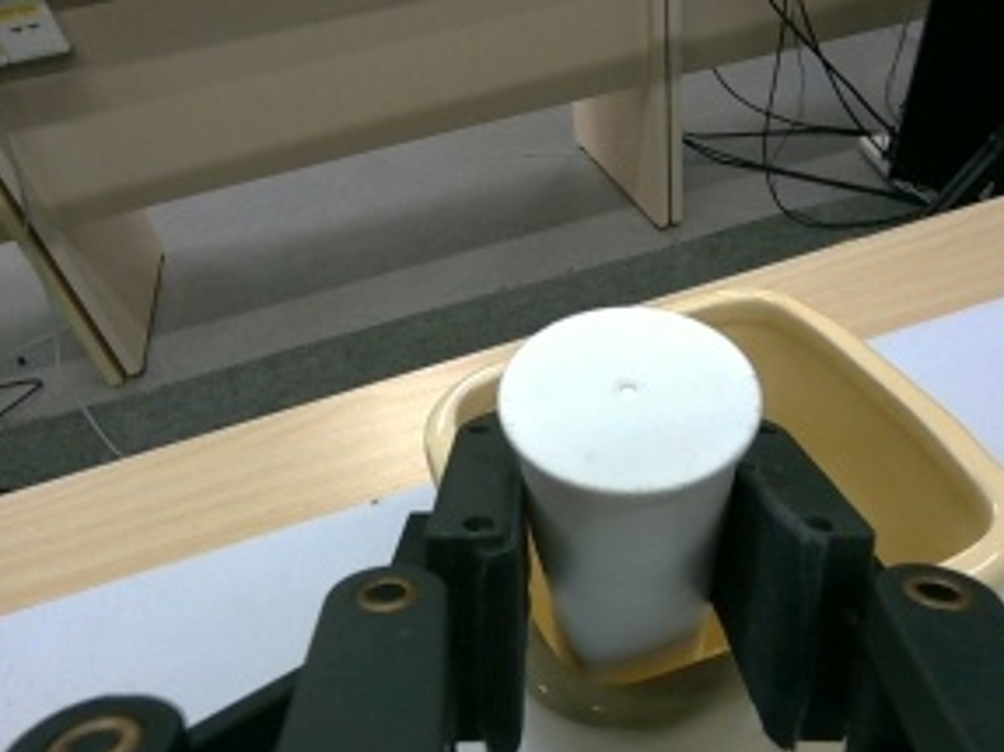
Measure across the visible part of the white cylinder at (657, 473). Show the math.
Actual size ≈ 2.4 cm
Opposite edges: (533, 508), (742, 450)
Size in pixels = √((742 − 533)² + (508 − 450)²) = 217 px
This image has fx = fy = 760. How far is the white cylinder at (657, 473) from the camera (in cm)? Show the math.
Distance = focal length × actual size / size in pixels = 760 × 2.4 / 217 = 8.4 cm
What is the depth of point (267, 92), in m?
1.325
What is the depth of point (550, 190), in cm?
194.9
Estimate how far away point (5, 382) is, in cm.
161.0
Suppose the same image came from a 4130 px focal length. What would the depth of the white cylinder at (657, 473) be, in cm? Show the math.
Distance = focal length × actual size / size in pixels = 4130 × 2.4 / 217 = 45.7 cm
